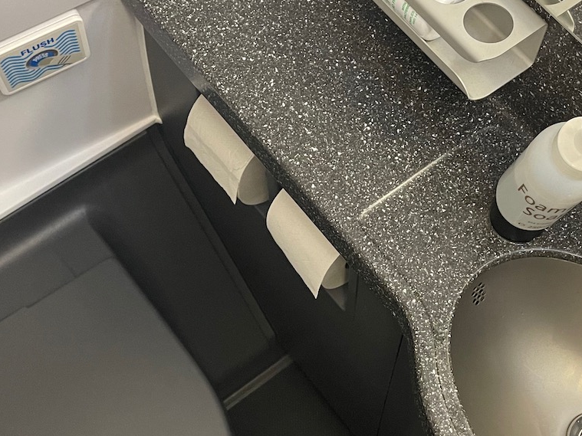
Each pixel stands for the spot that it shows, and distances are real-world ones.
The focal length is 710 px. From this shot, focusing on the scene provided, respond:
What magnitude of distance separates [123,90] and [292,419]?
719mm

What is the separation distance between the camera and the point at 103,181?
1.28 m

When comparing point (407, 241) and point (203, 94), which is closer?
point (407, 241)

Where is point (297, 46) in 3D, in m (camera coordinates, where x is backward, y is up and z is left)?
(-0.93, 0.22, -0.01)

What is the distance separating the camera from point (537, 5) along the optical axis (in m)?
0.78

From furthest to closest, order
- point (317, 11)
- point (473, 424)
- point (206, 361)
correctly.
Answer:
point (206, 361), point (317, 11), point (473, 424)

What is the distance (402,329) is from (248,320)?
25.6 inches

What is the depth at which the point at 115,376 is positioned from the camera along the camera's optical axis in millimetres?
1040

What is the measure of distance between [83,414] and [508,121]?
708mm

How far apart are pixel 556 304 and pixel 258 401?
79 centimetres

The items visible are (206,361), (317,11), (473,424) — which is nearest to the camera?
(473,424)

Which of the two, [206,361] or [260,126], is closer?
[260,126]

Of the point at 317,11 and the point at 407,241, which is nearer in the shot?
the point at 407,241

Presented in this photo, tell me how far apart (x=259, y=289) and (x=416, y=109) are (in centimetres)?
58

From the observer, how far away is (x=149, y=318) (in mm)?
1082

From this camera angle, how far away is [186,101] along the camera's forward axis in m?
1.11

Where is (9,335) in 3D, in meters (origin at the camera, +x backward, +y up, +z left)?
(-1.06, -0.18, 0.41)

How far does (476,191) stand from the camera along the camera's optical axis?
82 cm

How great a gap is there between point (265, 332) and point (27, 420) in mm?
522

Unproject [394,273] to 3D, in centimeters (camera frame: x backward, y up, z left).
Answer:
(-77, -6, -11)

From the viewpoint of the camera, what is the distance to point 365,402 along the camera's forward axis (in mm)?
1172

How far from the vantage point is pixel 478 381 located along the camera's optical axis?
0.80 meters

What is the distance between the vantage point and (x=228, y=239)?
4.38 ft
